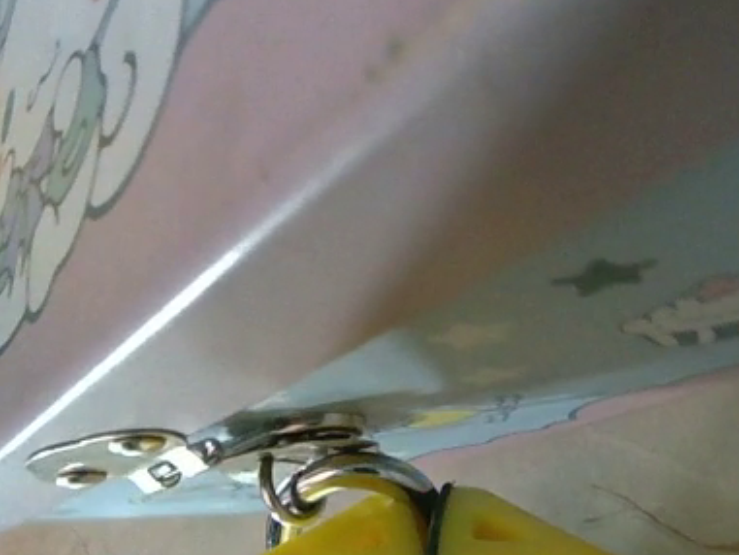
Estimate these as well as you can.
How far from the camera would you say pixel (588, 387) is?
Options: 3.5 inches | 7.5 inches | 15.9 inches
3.5 inches
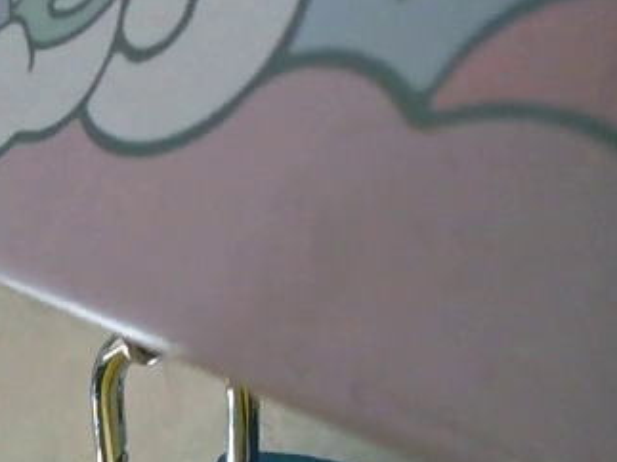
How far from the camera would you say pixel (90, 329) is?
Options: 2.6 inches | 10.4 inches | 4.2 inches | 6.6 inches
6.6 inches
